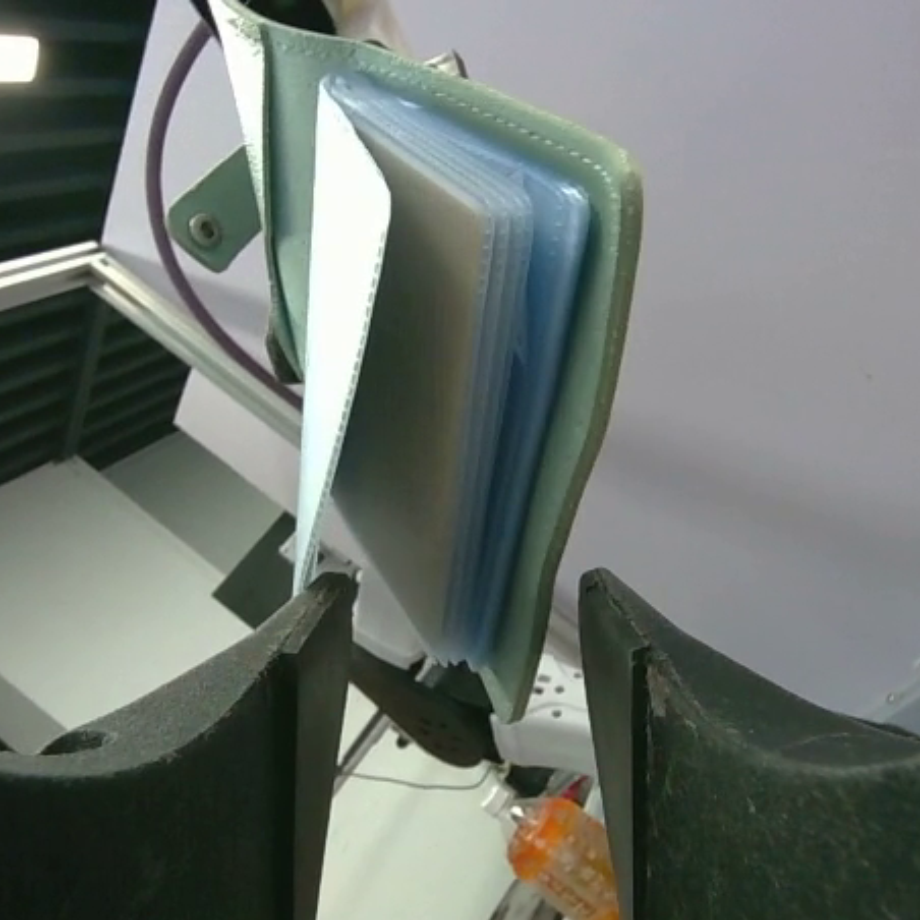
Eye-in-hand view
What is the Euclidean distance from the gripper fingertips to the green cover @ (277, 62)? Roughly 106 mm.
